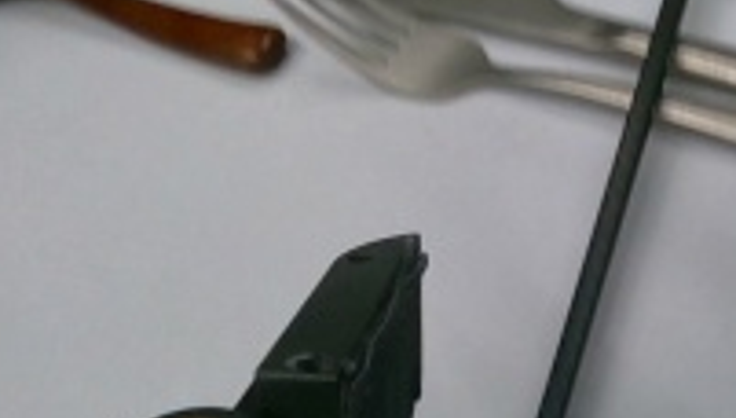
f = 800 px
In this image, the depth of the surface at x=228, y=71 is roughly 9.3 in.
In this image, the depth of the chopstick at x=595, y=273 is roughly 6.1 in.
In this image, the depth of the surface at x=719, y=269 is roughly 5.8 in.
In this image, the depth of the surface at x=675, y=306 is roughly 5.8 in.
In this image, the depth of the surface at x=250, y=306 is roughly 7.3 in.
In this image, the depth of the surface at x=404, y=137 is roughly 7.8 in.
